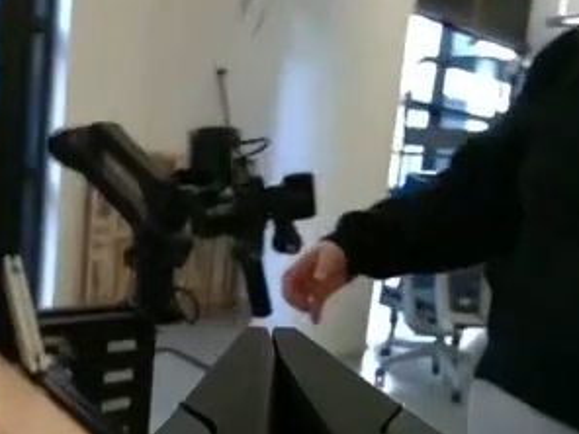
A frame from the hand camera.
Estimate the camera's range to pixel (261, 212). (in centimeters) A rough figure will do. 88 cm
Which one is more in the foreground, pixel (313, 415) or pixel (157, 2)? Pixel (313, 415)
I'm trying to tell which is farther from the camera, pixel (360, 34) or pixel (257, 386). Pixel (360, 34)
